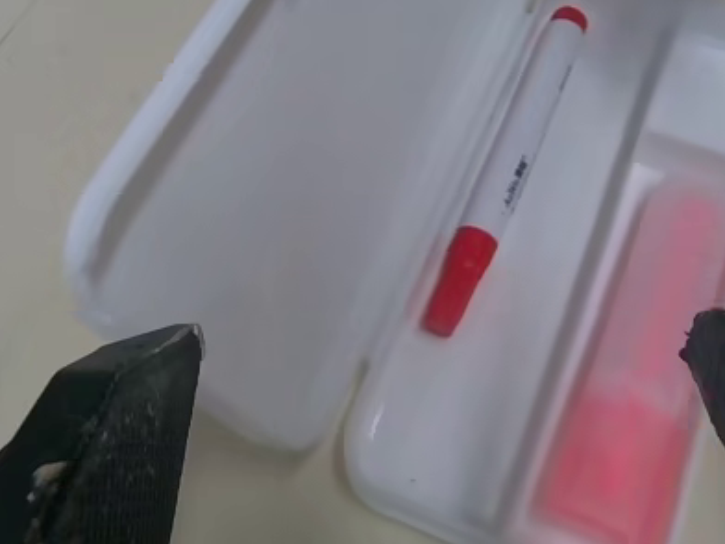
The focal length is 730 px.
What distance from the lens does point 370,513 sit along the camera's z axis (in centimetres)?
19.5

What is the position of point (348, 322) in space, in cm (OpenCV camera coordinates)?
(-0.4, 1.4, 20.3)

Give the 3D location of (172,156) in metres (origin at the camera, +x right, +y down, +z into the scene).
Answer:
(-0.036, -0.022, 0.143)

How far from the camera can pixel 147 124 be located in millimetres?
136

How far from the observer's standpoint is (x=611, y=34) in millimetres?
254

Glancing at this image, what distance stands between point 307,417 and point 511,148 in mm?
103

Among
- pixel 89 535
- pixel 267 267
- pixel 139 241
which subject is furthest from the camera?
pixel 267 267

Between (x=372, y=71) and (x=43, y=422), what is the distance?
144mm

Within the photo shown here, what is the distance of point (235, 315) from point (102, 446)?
0.10 metres

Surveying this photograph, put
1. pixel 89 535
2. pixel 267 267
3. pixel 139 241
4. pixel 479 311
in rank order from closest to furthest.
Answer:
pixel 89 535 → pixel 139 241 → pixel 267 267 → pixel 479 311

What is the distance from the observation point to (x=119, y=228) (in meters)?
0.14

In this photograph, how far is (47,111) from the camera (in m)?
0.26

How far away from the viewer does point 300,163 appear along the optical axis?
0.576 ft

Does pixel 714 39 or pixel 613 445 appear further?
pixel 714 39

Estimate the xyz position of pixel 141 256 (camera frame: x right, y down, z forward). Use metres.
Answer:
(-0.042, -0.003, 0.141)

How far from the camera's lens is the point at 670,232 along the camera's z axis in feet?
0.72

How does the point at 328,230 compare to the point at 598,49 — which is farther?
the point at 598,49

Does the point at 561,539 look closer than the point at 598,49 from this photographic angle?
Yes

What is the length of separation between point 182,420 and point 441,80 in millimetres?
157

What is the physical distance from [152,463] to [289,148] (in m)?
0.10

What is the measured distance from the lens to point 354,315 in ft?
0.67

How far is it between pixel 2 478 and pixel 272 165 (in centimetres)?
11.1

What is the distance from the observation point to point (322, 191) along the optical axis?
0.18 m
